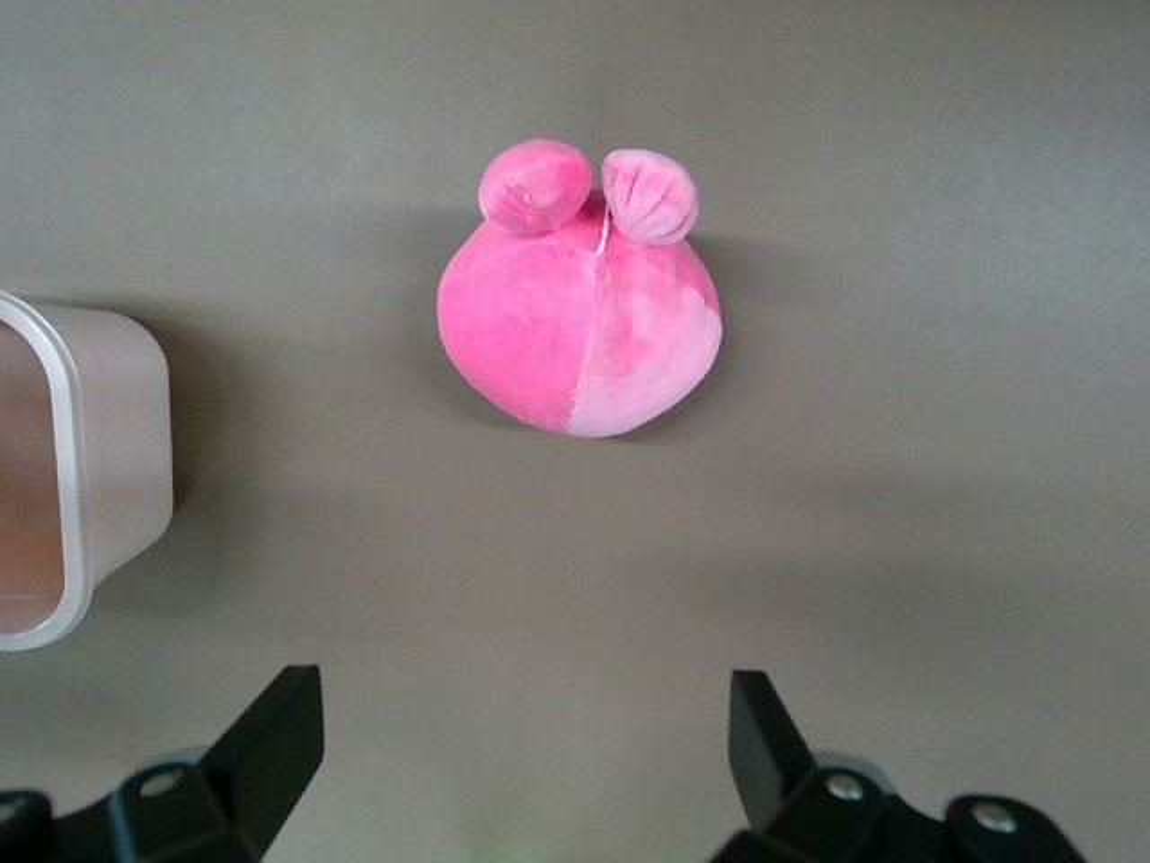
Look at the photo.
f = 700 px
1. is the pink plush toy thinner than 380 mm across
yes
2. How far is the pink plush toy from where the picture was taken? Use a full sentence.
Measured from the camera, the pink plush toy is 390 mm away.
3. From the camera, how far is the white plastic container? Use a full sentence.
The distance from the camera to the white plastic container is 434 mm.
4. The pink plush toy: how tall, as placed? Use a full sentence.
As it sits, the pink plush toy is 180 mm tall.
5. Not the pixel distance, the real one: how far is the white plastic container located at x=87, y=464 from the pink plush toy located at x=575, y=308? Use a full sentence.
From the white plastic container located at x=87, y=464 to the pink plush toy located at x=575, y=308 it is 324 mm.
